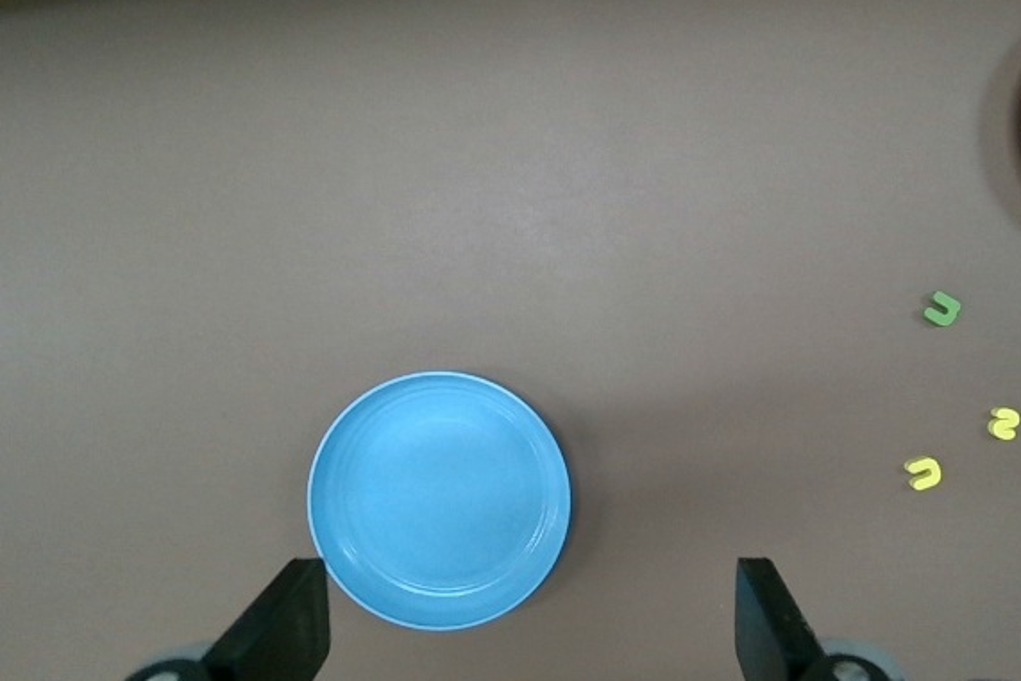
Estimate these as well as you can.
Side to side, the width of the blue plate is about 0.198 m.
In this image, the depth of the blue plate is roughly 0.540 m.
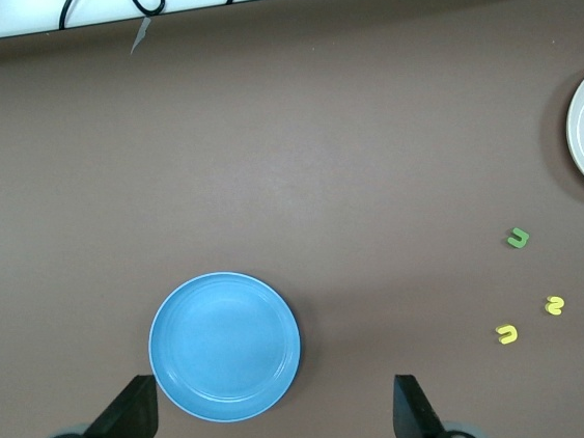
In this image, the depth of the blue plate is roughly 0.542 m.
